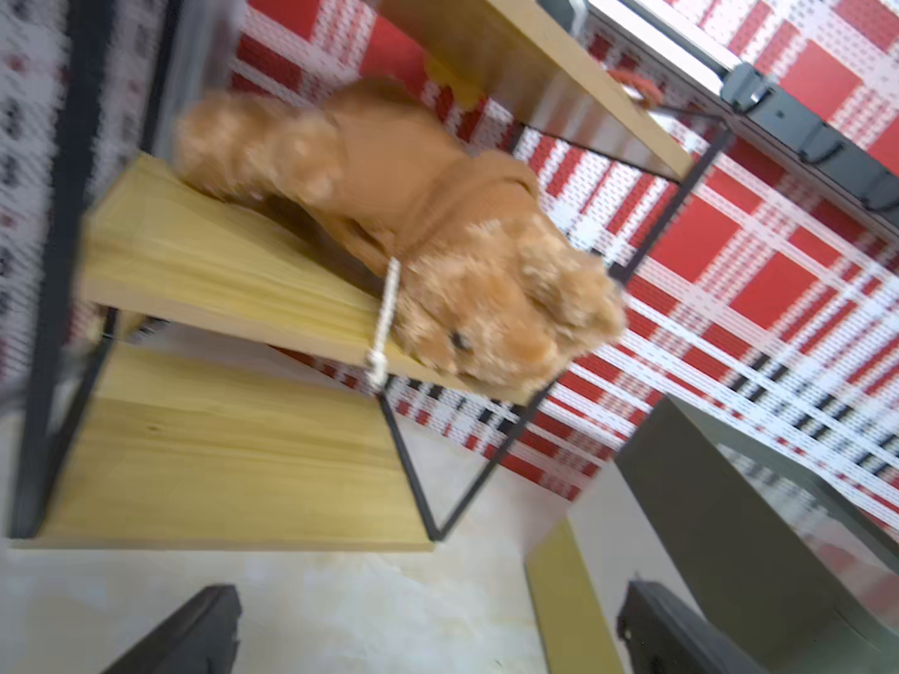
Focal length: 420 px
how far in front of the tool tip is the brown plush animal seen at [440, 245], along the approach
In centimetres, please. Looks like 17.6cm.
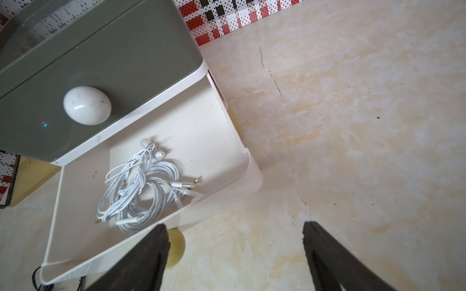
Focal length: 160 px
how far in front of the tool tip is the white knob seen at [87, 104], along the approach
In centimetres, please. Looks like 6.2cm.
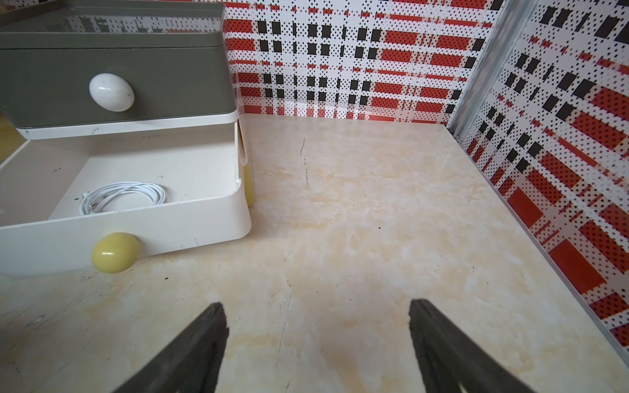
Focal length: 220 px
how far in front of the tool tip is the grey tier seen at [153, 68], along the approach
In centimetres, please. Looks like 16.3cm.
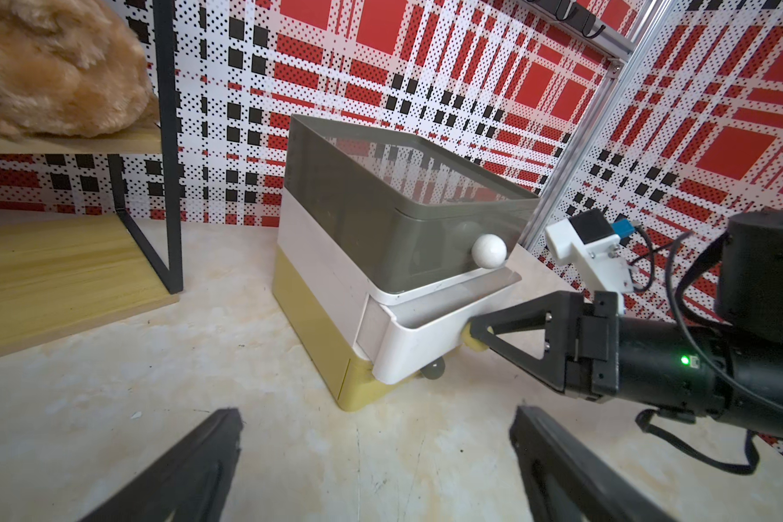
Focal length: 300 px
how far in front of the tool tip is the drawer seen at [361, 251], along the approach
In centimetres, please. Looks like 14.9cm.
